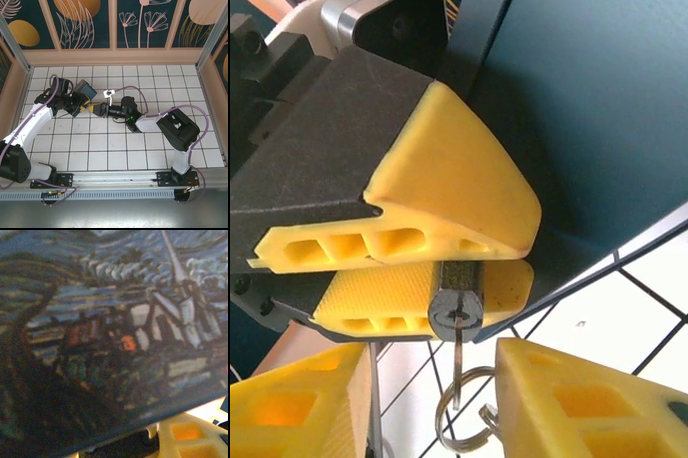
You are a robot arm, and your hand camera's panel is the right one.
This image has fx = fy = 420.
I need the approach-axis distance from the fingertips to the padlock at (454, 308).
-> 0.9 centimetres
